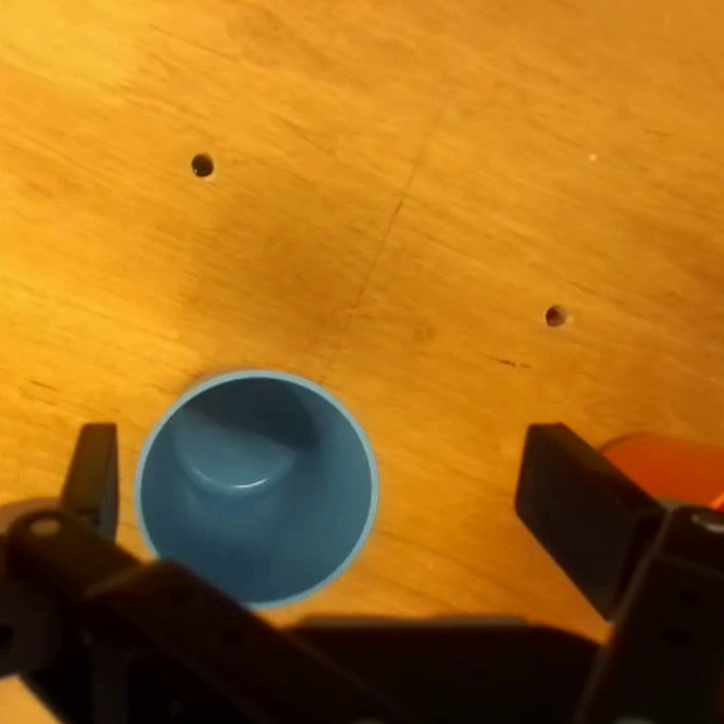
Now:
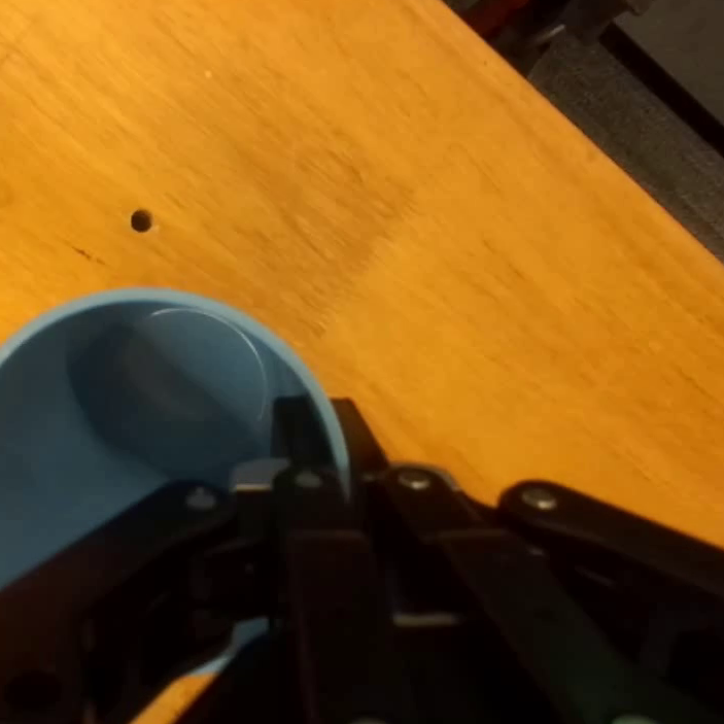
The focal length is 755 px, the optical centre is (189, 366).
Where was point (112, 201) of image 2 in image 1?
[524, 306]
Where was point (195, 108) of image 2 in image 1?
[585, 194]
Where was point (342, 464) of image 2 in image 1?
on the gripper
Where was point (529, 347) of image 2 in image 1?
out of view
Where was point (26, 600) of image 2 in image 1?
on the gripper
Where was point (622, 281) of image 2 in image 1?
out of view
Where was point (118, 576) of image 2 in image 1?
on the gripper
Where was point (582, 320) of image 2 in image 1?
out of view
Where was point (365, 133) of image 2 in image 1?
out of view
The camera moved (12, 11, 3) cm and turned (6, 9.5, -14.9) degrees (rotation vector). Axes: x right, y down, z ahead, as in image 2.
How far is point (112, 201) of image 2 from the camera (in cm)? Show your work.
Match in image 1: (524, 306)
Lens distortion: small
Without the rotation = (524, 306) rotated by (-6, -9.5, 14.9) degrees = (379, 453)
Disparity in x = 379 − 112 = 267 px
Pixels from centre = 379 − 189 = 190 px
Depth = (focal length × move right − pixels from centre × move ahead) ÷ disparity = (755 × 12 − 190 × 3) ÷ 267 = (9060 − 570) ÷ 267 = 8490 ÷ 267 = 31.8 cm
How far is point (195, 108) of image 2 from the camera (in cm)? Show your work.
Match in image 1: (585, 194)
Lens distortion: small
Without the rotation = (585, 194) rotated by (-6, -9.5, 14.9) degrees = (453, 367)
Disparity in y = 367 − 108 = 259 px
Pixels from centre = 367 − 366 = 1 px
Depth = (focal length × move down − pixels from centre × move ahead) ÷ disparity = (755 × 11 − 1 × 3) ÷ 259 = (8305 − 3) ÷ 259 = 8302 ÷ 259 = 32.1 cm
